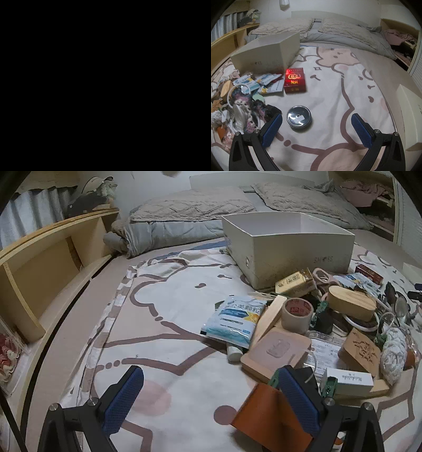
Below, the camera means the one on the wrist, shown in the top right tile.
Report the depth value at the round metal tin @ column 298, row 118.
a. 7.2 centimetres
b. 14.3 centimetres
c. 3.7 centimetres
b
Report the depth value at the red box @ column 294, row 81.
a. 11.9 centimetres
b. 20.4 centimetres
b
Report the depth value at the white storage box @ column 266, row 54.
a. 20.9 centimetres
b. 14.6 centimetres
a
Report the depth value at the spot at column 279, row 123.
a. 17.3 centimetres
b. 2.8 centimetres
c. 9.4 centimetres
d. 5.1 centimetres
c
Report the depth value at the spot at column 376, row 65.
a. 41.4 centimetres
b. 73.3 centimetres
a
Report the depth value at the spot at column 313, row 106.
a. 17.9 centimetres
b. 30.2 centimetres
a
